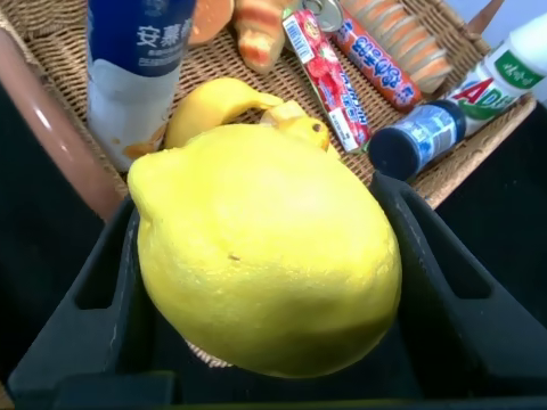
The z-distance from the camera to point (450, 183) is 281 mm.
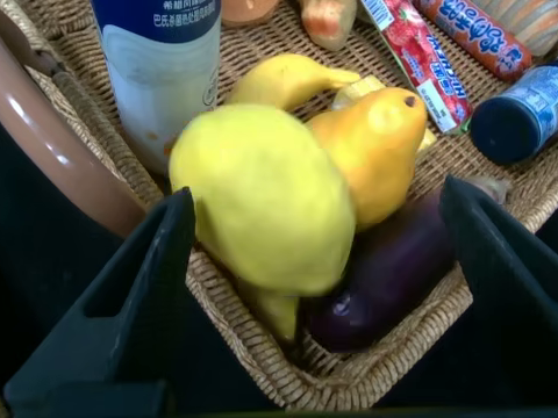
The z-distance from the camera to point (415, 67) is 261 mm.
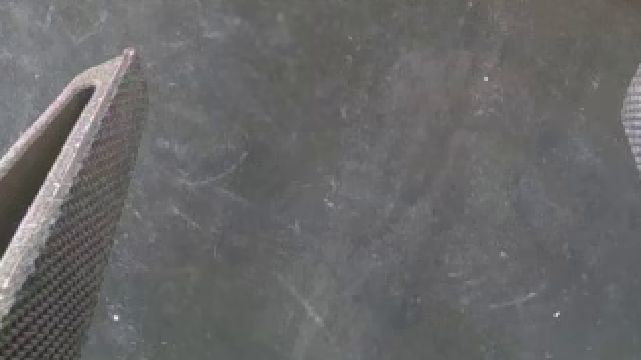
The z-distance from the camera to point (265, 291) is 273 mm.
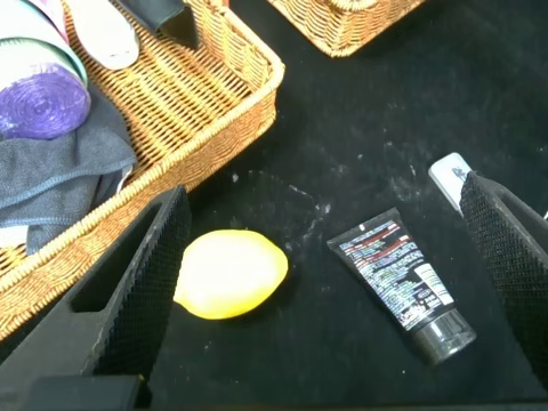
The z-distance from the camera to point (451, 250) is 339 mm.
